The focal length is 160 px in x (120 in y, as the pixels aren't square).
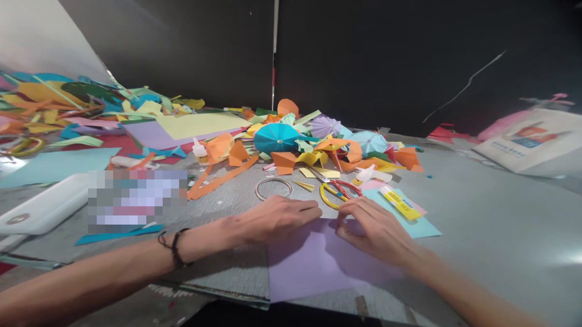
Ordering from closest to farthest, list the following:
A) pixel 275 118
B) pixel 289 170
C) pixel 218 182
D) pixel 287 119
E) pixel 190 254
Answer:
pixel 190 254, pixel 218 182, pixel 289 170, pixel 287 119, pixel 275 118

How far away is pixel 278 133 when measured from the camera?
1.467 ft

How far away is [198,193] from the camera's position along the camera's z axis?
1.125ft

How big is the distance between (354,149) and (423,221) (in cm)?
27.3

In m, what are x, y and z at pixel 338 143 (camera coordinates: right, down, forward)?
(0.133, -0.075, 0.433)

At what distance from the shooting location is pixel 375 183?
0.432 metres

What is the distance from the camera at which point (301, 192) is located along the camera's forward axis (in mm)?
375

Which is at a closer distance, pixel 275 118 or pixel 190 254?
pixel 190 254

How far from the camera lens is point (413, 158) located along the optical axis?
0.532m

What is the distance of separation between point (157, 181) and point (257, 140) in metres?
0.257

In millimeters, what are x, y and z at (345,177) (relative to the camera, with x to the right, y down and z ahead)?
(158, 54, 446)

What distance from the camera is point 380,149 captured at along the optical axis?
54.3 cm

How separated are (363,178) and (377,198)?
81mm

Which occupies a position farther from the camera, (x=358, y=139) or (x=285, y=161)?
(x=358, y=139)

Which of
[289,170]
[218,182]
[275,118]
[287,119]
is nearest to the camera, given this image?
[218,182]

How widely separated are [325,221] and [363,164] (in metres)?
0.285

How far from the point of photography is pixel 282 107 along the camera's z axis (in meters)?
0.680

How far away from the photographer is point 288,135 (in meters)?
0.458

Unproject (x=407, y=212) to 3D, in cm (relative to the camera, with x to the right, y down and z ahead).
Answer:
(25.6, 14.4, 33.8)

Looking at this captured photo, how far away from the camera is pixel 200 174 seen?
394 mm

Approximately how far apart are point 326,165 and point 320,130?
0.172 meters

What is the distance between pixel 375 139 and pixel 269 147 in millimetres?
380

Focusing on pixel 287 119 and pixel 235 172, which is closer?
pixel 235 172
